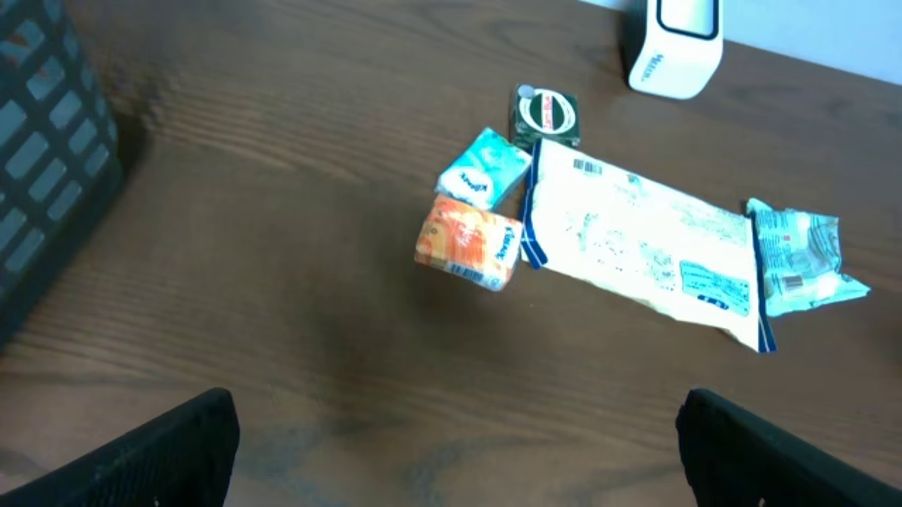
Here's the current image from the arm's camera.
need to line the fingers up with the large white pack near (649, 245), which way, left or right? Easy: right.
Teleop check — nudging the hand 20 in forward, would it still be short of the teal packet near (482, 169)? no
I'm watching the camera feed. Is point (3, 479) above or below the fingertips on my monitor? Point (3, 479) appears below the fingertips in the 2D image.
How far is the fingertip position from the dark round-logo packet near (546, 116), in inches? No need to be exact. Distance is 15 in.
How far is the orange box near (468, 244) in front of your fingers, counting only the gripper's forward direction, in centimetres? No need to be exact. Something like 24 cm.
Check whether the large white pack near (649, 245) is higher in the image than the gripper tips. Yes.
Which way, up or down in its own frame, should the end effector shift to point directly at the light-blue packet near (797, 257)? In the gripper's own frame, the vertical direction toward the light-blue packet near (797, 257) is down.
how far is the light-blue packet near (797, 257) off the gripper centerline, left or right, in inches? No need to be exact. 12 in to the right to line up with the light-blue packet near (797, 257).
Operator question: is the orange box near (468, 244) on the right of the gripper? yes
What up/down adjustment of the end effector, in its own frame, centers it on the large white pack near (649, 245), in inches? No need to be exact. The TCP, moving up or down in gripper coordinates to center on the large white pack near (649, 245), needs to go 3 in down.
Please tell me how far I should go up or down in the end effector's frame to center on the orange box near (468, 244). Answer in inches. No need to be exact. For the arm to point straight at the orange box near (468, 244), its up/down shift in the gripper's own frame is 3 in down.
